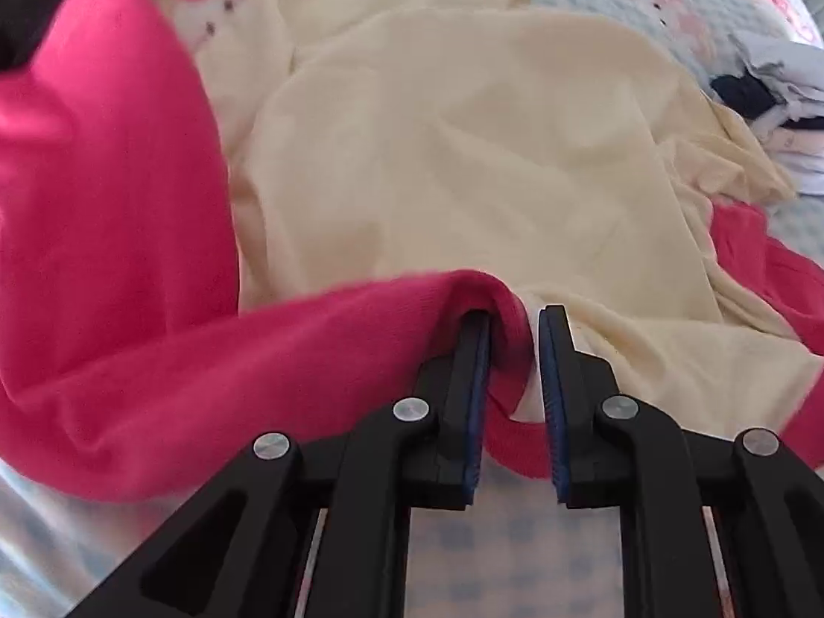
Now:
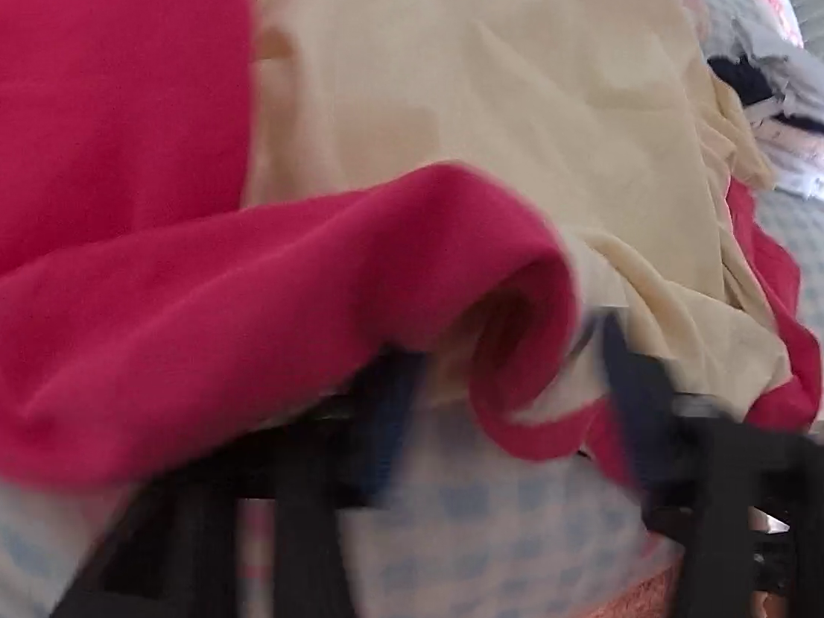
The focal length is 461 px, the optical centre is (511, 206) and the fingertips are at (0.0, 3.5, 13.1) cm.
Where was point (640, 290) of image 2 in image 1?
[604, 333]
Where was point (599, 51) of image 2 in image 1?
[563, 115]
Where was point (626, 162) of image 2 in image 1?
[601, 216]
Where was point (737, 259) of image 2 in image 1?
[727, 283]
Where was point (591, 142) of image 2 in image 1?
[565, 204]
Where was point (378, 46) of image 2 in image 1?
[327, 176]
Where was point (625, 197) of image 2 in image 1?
[604, 249]
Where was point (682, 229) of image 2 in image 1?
[664, 266]
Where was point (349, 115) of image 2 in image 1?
[313, 237]
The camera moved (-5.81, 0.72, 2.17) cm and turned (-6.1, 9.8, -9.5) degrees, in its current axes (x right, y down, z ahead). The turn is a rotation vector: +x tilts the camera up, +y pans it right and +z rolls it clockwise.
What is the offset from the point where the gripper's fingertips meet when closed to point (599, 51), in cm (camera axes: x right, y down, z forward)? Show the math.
Match in image 1: (563, 115)
Lens distortion: small
With the camera's turn undone = (563, 115) rotated by (6.1, -9.8, 9.5) degrees = (503, 67)
Parallax in x = 503 - 599 = -96 px
Pixels from centre = 503 - 511 = -8 px
Depth = (focal length × move right - pixels from centre × move ahead) / parallax = (461 × (-5.81) - (-8) × 2.17) / (-96) = (-2678.41 - (-17.36)) / (-96) = -2661.05 / (-96) = 27.7 cm
Right of the camera ≈ 5.6 cm
Down from the camera ≈ -9.8 cm
Offset = (right, down, depth) - fingertips = (5.6, -9.8, 27.7) - (0.0, 3.5, 13.1) = (5.6, -13.3, 14.6) cm
If I closed now, would that point be between the fingertips? no
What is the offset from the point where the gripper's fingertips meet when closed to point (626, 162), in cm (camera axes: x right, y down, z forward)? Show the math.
Match in image 1: (601, 216)
Lens distortion: small
With the camera's turn undone = (601, 216) rotated by (6.1, -9.8, 9.5) degrees = (523, 175)
Parallax in x = 523 - 626 = -103 px
Pixels from centre = 523 - 511 = 12 px
Depth = (focal length × move right - pixels from centre × move ahead) / parallax = (461 × (-5.81) - 12 × 2.17) / (-103) = (-2678.41 - 26.04) / (-103) = -2704.45 / (-103) = 26.3 cm
Right of the camera ≈ 6.7 cm
Down from the camera ≈ -2.6 cm
Offset = (right, down, depth) - fingertips = (6.7, -2.6, 26.3) - (0.0, 3.5, 13.1) = (6.7, -6.1, 13.2) cm
If I closed now, would that point be between the fingertips? no
